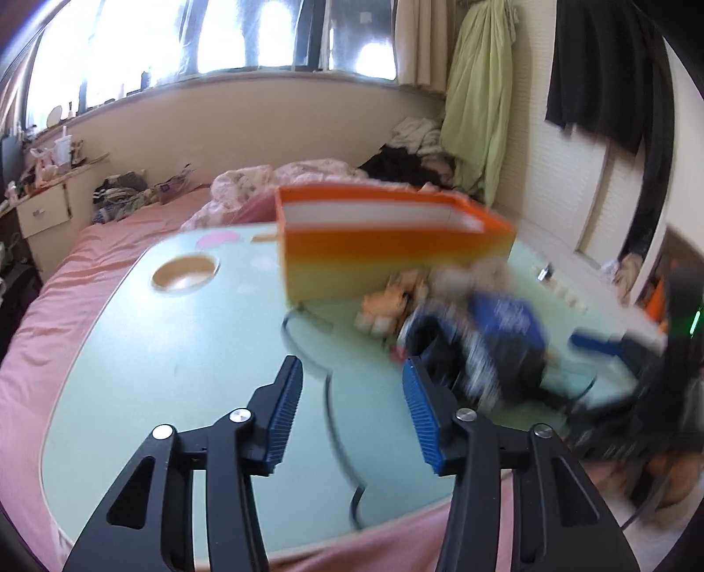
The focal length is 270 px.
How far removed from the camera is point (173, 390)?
134 mm

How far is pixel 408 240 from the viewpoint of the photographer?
0.208 m

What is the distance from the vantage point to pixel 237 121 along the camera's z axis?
3.321 feet

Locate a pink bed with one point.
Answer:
(88, 260)

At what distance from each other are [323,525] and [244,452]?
0.067 metres

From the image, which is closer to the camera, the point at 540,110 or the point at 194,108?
the point at 540,110

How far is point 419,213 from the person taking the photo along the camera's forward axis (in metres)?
0.339

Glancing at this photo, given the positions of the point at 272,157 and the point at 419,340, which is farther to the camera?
the point at 272,157

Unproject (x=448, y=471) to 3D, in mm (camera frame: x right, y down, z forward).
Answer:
(27, 49, 60)

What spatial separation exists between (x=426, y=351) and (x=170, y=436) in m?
0.130

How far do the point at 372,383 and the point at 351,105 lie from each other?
55.02 inches

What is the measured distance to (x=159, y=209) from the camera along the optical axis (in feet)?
2.961

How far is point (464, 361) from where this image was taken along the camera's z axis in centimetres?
13.4

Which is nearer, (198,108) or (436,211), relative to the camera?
(436,211)

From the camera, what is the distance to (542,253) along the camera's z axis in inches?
35.58

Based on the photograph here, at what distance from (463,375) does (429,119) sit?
60.89 inches

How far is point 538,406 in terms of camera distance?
0.143 meters

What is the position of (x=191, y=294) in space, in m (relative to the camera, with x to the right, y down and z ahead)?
(-0.143, -0.001, 0.214)
